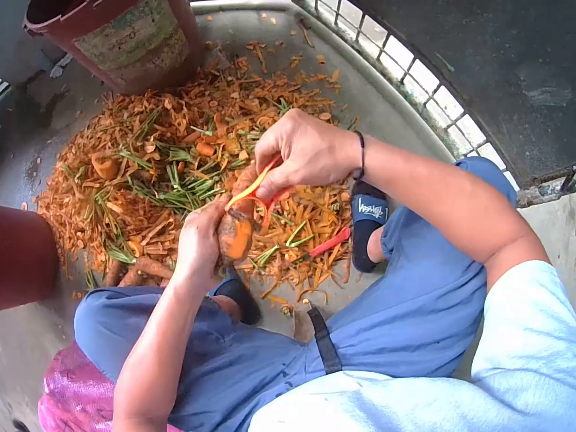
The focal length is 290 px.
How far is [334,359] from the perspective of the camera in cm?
37.0

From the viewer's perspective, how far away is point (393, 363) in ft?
1.15

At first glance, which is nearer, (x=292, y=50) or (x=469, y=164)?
(x=469, y=164)

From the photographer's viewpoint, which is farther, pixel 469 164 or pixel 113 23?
pixel 113 23

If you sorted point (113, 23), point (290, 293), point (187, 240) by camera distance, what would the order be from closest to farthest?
point (187, 240), point (113, 23), point (290, 293)

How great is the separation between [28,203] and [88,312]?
939 millimetres

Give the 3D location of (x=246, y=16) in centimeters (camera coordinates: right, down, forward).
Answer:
(-14.6, -75.2, 88.4)

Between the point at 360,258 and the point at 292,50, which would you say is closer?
the point at 360,258

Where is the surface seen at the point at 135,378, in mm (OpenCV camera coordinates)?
(-187, 208, 282)

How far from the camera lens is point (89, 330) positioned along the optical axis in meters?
0.33

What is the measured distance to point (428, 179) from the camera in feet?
0.92

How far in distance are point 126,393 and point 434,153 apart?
0.93 m

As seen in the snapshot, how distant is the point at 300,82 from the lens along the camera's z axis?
2.830 ft

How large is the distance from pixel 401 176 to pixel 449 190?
0.06m

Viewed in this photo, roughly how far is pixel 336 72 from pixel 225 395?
0.93 meters

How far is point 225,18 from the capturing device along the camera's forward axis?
88.7 centimetres

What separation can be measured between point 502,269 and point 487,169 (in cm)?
16.0

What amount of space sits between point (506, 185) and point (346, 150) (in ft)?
0.88

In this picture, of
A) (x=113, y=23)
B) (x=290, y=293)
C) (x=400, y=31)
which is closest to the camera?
(x=113, y=23)

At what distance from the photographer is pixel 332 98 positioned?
0.85 metres

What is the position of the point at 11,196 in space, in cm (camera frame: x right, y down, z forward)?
(-123.7, -6.4, 83.3)

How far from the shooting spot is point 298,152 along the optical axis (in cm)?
28.7

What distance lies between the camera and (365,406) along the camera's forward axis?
0.24 m
